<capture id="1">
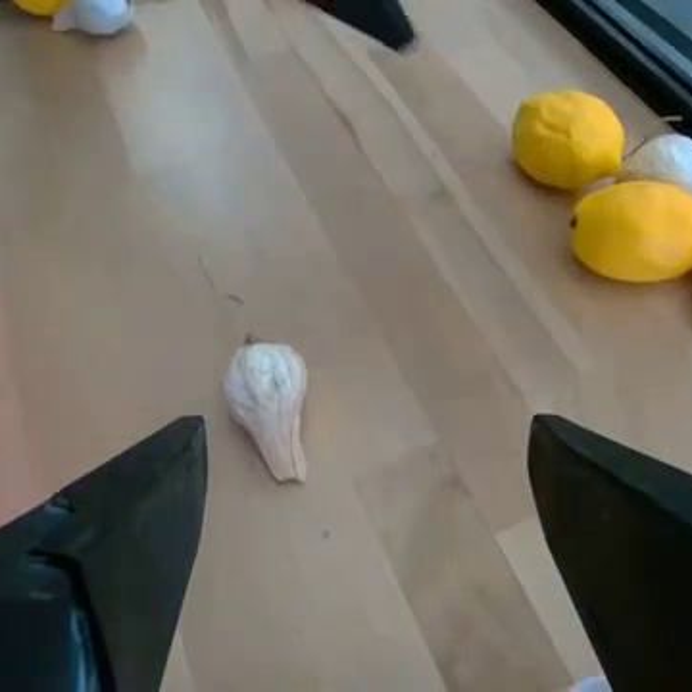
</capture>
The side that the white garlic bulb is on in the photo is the right.
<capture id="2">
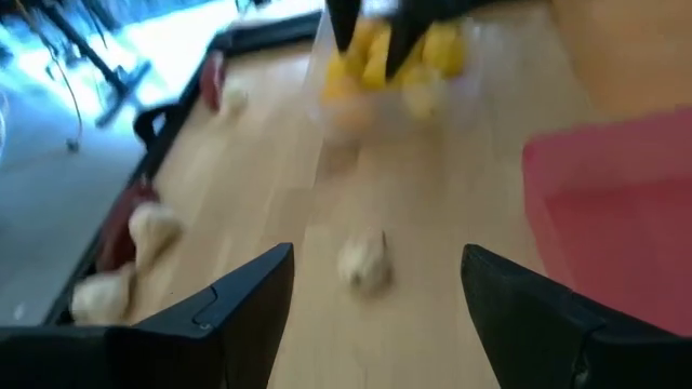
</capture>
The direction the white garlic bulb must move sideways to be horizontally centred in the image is right.
